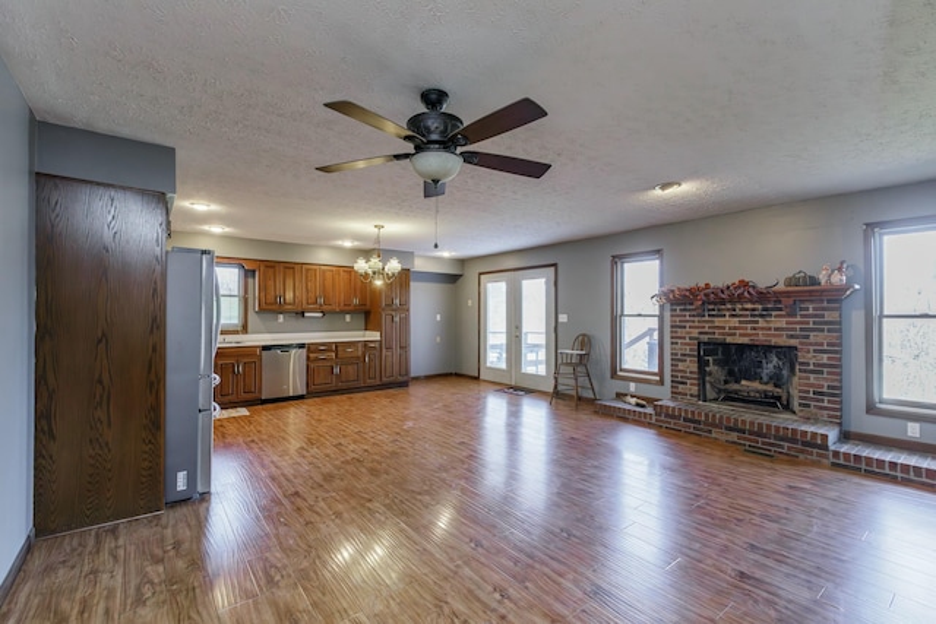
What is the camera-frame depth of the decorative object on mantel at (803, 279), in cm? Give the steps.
Opposite edges: (783, 281), (819, 280)
Actual span across the view ≈ 36.6 cm
Apparent span = sqrt((819 - 783)^2 + (281 - 280)^2) = 36 px
Focal length ≈ 420 px
Depth = focal length * actual span / apparent span = 420 * 36.6 / 36 = 427.0 cm
